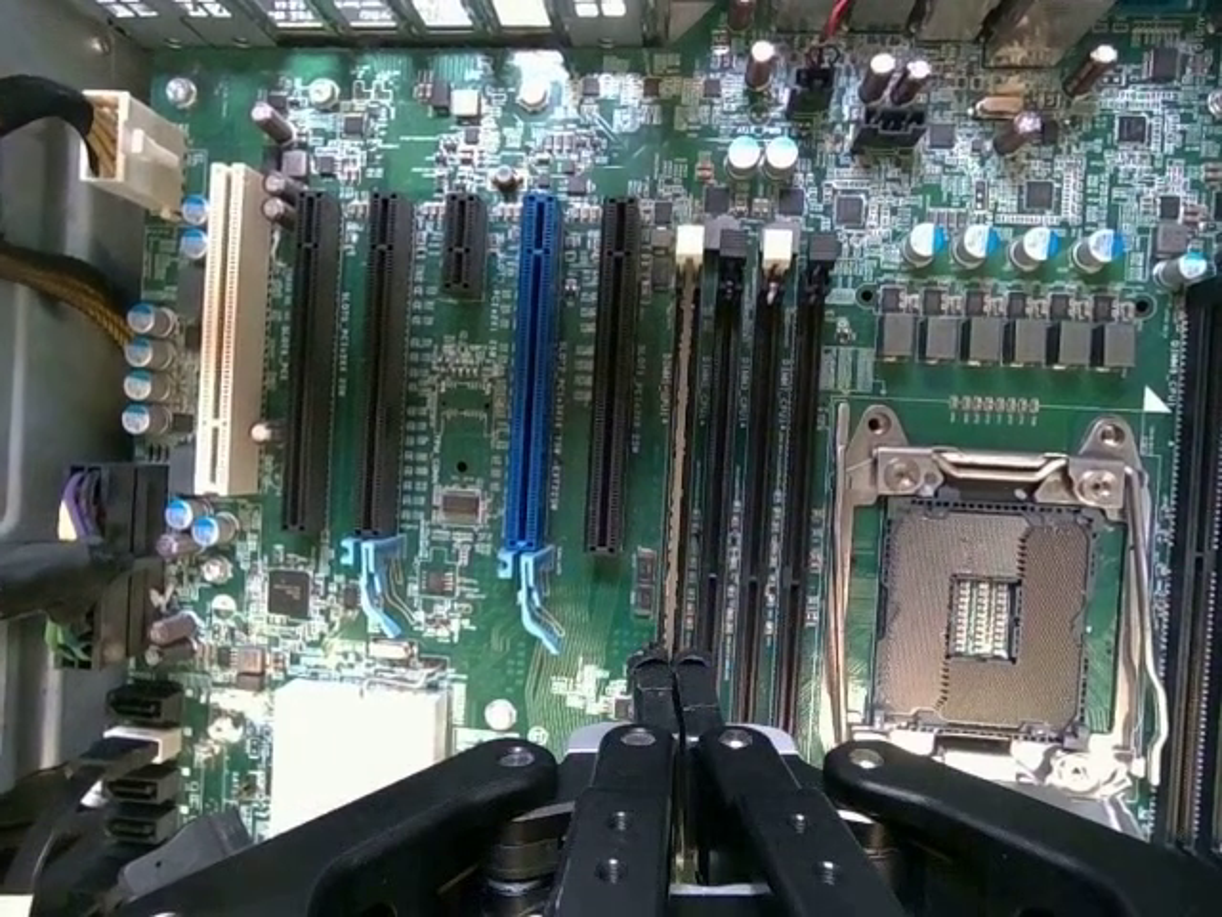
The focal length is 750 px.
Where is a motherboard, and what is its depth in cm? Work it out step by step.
Position in the image: (753, 342)
Opposite edges: (125, 419), (1177, 419)
Size in pixels = 1177 - 125 = 1052 px
Physical size ~ 27.1 cm
Distance from the camera = focal length * physical size / size in pixels = 750 * 27.1 / 1052 = 19.3 cm
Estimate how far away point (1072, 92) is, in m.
0.183
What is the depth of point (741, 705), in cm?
19.0
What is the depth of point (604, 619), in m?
0.198
